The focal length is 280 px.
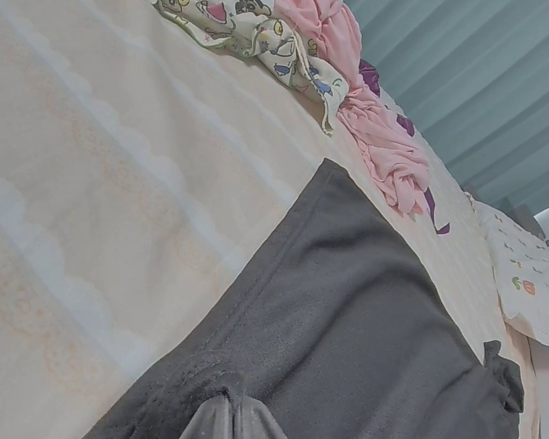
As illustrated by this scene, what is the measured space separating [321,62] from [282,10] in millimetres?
84

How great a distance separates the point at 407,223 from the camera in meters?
0.377

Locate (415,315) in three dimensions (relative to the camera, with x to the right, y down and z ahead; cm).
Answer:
(13.5, 8.6, 24.6)

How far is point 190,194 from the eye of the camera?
6.14 inches

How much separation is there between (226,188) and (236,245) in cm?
4.0

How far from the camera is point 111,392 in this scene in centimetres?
8.0

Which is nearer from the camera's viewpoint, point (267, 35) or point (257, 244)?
point (257, 244)

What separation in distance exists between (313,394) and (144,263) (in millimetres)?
108

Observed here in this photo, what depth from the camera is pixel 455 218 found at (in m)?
0.664

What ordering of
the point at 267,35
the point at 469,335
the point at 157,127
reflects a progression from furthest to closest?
the point at 469,335, the point at 267,35, the point at 157,127

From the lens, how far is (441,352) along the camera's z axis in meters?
0.247

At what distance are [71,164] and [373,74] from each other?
461 mm

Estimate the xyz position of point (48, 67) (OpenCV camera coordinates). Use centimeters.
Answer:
(-13.7, -10.3, 13.5)

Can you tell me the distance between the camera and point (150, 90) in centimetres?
17.9

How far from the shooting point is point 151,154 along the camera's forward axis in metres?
0.151

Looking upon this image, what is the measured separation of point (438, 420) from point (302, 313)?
18.5cm

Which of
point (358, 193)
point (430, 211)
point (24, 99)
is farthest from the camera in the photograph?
point (430, 211)

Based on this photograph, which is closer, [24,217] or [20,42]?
[24,217]

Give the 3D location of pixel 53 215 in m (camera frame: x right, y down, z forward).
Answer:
(-0.094, -0.004, 0.099)

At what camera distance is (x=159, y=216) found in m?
0.136

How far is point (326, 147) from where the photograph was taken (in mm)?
317

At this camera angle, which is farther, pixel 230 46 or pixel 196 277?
pixel 230 46

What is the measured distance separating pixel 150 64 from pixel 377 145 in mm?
310
